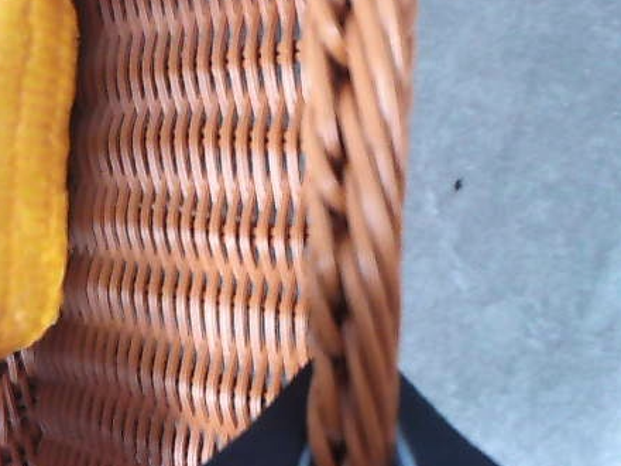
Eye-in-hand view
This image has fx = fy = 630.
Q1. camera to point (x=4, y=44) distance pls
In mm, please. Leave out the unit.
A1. 191

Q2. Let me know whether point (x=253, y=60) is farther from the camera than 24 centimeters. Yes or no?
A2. No

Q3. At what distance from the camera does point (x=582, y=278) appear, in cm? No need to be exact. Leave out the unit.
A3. 22

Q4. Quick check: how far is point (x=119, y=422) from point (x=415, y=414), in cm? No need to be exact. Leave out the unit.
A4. 14

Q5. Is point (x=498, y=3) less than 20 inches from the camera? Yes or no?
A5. Yes

